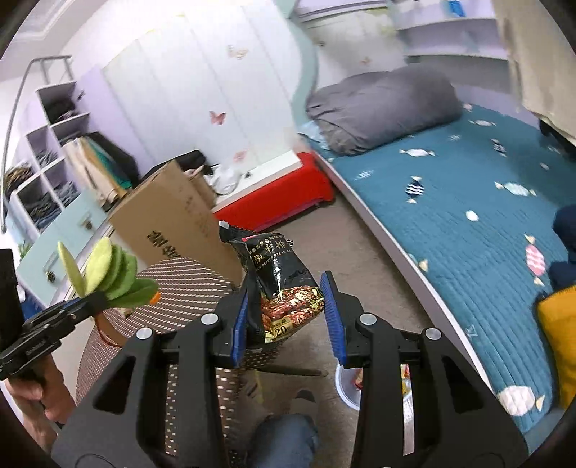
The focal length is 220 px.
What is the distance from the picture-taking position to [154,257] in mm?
1144

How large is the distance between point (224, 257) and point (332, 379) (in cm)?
91.7

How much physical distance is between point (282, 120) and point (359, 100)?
68.4cm

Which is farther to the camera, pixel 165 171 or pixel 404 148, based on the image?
pixel 165 171

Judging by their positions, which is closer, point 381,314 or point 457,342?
point 457,342

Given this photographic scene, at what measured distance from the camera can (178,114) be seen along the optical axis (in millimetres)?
1364

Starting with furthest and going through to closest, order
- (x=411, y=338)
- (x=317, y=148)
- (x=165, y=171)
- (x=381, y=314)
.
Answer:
(x=317, y=148) > (x=165, y=171) > (x=381, y=314) > (x=411, y=338)

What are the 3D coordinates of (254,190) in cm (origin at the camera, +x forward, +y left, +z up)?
(145.0, 22.5, 20.6)

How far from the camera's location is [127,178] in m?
1.17

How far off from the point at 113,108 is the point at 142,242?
1.12 meters

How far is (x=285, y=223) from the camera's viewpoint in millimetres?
1660

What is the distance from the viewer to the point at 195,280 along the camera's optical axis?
1.218ft

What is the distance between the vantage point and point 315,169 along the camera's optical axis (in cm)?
141.3

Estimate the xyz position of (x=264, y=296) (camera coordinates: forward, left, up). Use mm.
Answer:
(105, 12, -37)

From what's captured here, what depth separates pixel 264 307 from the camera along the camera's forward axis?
10.2 cm

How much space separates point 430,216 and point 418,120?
67.8 cm

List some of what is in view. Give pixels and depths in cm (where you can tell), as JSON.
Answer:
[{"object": "black snack wrapper", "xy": [275, 284], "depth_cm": 10.8}, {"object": "white bin", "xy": [347, 387]}]

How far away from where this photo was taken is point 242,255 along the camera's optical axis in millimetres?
125
